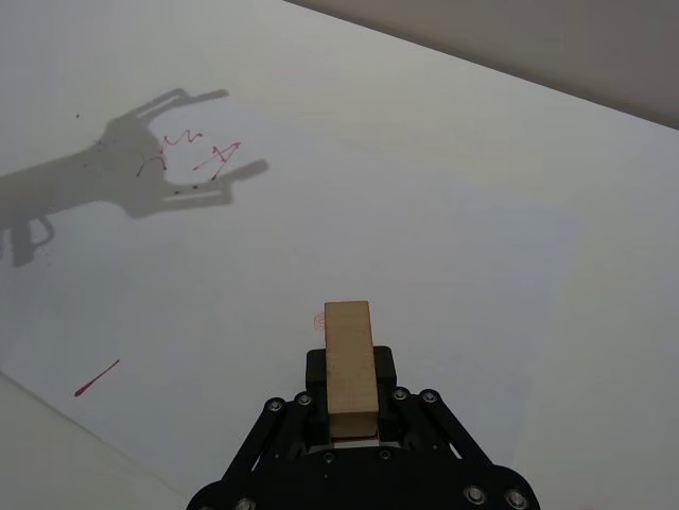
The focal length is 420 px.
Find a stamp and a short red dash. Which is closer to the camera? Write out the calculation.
Stamp: at (350, 362), depth ~ 15.3 cm
Short red dash: at (96, 377), depth ~ 17.9 cm
Depths: 15.3 < 17.9
Answer: stamp
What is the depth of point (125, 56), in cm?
29.3
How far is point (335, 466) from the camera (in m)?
0.11
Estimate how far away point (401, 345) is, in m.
0.18
